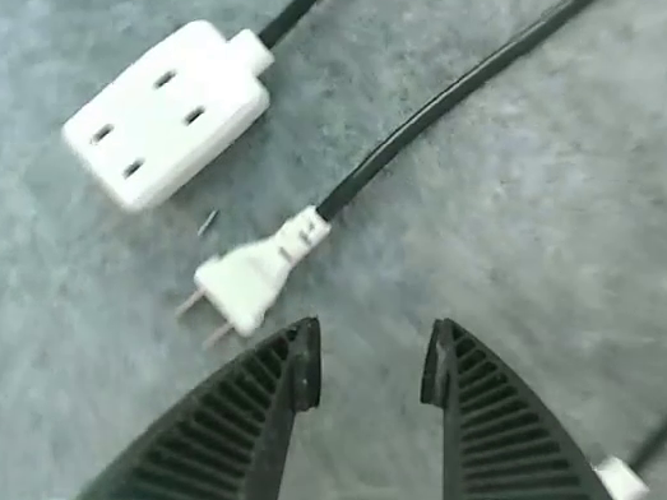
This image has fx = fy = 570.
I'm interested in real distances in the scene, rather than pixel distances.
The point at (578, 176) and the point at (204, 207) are 11.5cm apart.
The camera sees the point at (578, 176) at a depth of 17.2cm.
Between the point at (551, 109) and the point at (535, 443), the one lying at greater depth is the point at (551, 109).
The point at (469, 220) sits 17.5cm from the camera.
